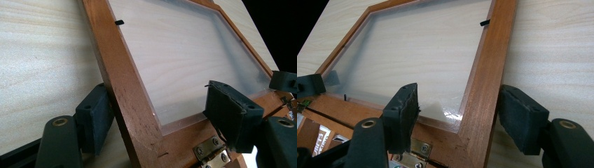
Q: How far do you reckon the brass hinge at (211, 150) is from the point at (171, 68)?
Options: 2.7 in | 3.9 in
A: 3.9 in
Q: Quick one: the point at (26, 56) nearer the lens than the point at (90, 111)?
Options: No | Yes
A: No
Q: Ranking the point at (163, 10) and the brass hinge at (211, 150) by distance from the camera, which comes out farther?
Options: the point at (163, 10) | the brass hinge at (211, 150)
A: the point at (163, 10)
